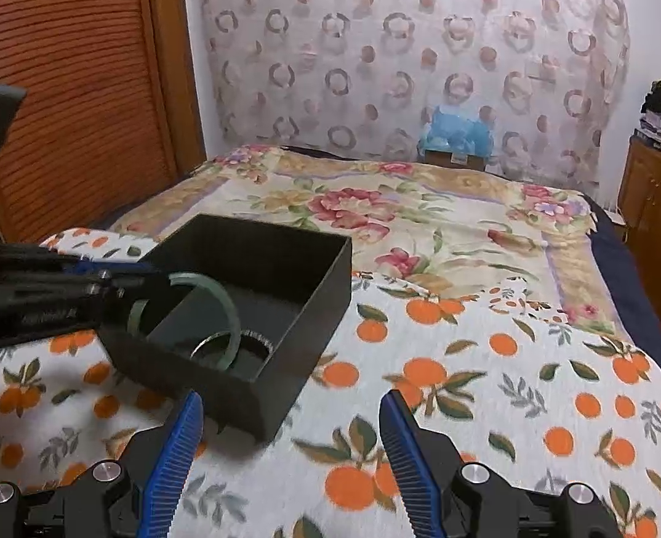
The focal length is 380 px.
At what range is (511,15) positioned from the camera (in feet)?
4.573

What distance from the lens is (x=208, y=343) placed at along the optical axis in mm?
236

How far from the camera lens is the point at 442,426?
0.192 metres

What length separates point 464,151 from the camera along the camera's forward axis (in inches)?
68.52

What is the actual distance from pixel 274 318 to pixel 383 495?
0.486ft

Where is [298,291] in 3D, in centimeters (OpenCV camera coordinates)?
(-2.4, 1.6, 27.8)

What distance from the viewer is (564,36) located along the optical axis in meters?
1.327

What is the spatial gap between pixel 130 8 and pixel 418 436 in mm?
1384

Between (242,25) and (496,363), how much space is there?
2.216 metres

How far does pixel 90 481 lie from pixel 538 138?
208.6cm

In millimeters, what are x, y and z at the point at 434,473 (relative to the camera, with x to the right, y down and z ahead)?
(25, 46, 75)

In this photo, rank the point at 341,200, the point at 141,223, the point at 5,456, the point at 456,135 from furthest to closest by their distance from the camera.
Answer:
the point at 456,135 > the point at 341,200 > the point at 141,223 > the point at 5,456

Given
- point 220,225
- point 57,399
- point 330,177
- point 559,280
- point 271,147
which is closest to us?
point 57,399

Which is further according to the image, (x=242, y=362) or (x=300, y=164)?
(x=300, y=164)

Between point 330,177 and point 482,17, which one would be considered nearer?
point 330,177

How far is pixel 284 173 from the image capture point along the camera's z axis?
1.315 meters

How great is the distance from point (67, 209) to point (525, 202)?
1396 mm

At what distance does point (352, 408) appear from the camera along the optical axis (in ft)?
0.672

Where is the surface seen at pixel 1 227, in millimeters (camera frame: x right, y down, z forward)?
(-796, -128, 667)

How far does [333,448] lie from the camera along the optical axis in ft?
0.602

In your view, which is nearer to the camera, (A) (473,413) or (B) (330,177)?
(A) (473,413)

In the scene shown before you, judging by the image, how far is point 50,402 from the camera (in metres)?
0.197

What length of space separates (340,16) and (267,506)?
2.077 meters
